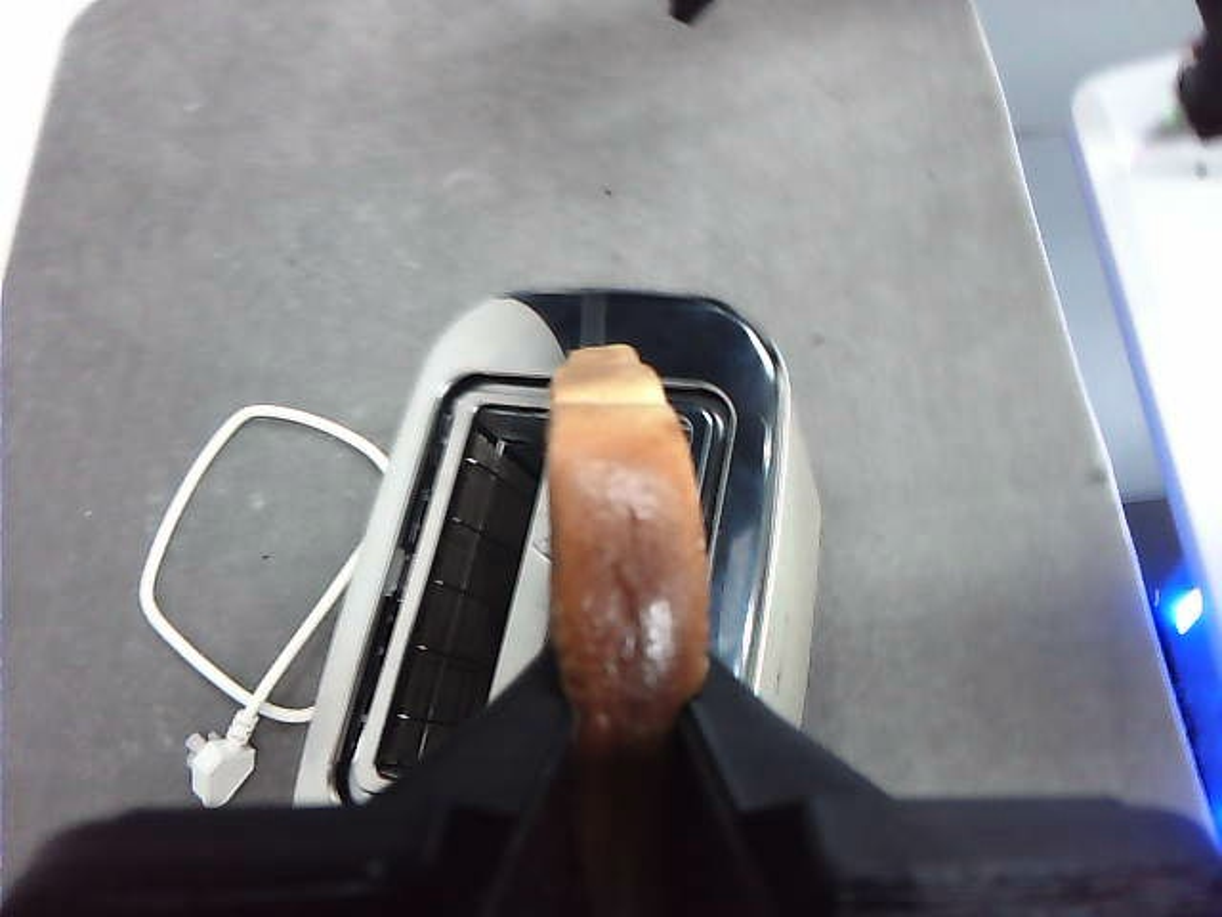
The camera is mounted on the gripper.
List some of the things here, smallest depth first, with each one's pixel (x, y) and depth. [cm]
silver black toaster: [445, 602], 33.8 cm
white power plug: [218, 765], 50.1 cm

